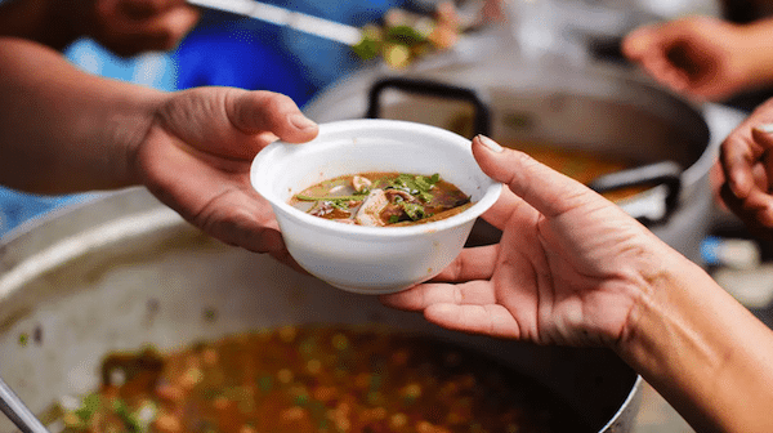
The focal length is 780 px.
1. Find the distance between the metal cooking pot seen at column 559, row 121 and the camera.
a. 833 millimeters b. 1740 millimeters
a
